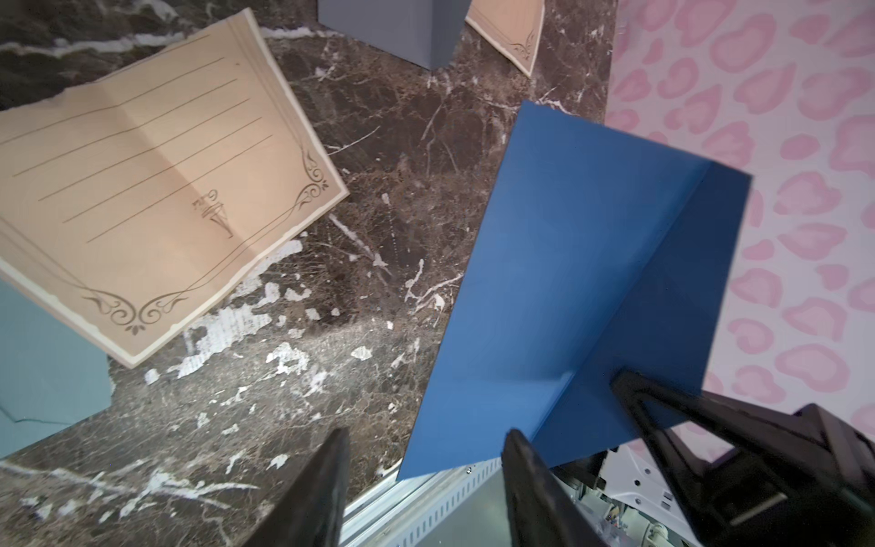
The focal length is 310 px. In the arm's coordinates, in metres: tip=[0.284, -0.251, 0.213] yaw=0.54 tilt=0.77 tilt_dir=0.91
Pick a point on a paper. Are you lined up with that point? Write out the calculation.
Paper: at (168, 169)
Where the gripper would land if it went straight down: (259, 300)
Error right in the picture ≈ -0.042 m
Error up in the picture ≈ 0.088 m
Picture right, in the arm's axes = (cos(yaw), sin(yaw)) = (cos(0.54), sin(0.54)) = (0.858, 0.514)
Picture up, in the arm's axes = (-sin(yaw), cos(yaw)) = (-0.514, 0.858)
Move = error right * picture right + error up * picture up = -0.042 * (0.858, 0.514) + 0.088 * (-0.514, 0.858) = (-0.081, 0.054) m
Target = tip + move = (0.284, -0.251) + (-0.081, 0.054) = (0.203, -0.197) m
Length of the move = sqrt((-0.081)^2 + 0.054^2) = 0.097 m
Lined up (within 0.02 m)? 0.097 >= 0.02, so no
